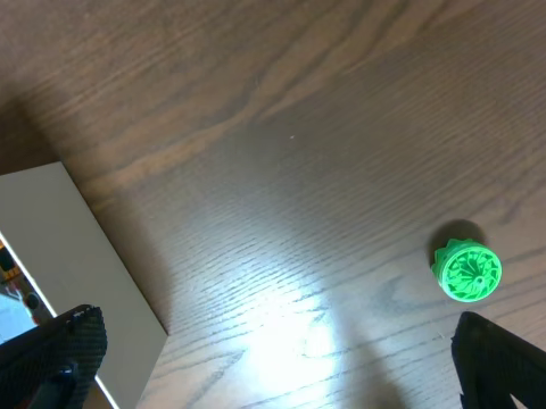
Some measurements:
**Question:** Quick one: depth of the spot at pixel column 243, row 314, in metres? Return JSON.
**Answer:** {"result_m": 0.346}

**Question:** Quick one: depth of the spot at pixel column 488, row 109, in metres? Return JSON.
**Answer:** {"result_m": 0.302}

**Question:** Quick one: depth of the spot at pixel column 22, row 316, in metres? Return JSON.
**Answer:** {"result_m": 0.272}

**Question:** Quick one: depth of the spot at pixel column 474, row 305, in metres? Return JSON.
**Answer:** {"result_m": 0.345}

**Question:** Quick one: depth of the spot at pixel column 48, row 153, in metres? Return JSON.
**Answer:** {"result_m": 0.310}

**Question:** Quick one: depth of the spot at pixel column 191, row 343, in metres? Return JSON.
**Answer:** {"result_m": 0.353}

